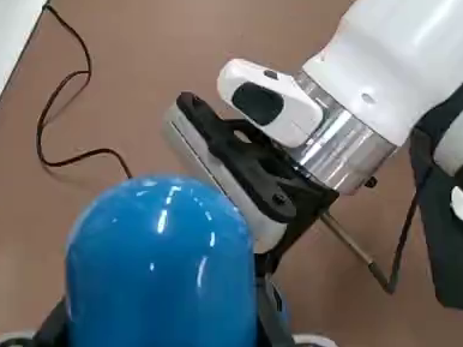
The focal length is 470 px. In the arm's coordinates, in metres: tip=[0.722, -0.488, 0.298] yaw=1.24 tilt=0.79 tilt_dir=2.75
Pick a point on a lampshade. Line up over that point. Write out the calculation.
Lampshade: pixel (160, 292)
Spot straight below the gripper: (173, 305)
Offset right in the image ≈ -0.002 m
Offset up in the image ≈ -0.011 m, ignoring height (the point only appears above the landing spot because of the viewpoint)
Image right, in the arm's axes = (cos(yaw), sin(yaw)) = (cos(1.24), sin(1.24)) = (0.325, 0.946)
Image up, in the arm's axes = (-sin(yaw), cos(yaw)) = (-0.946, 0.325)
Move = offset right * image right + offset up * image up = -0.002 * (0.325, 0.946) + (-0.011) * (-0.946, 0.325) = (0.010, -0.005) m
Target = tip + move = (0.722, -0.488) + (0.010, -0.005) = (0.732, -0.493) m
Length of the move = sqrt(0.010^2 + (-0.005)^2) = 0.011 m
Already lined up (within 0.02 m)? 0.011 < 0.02, so yes
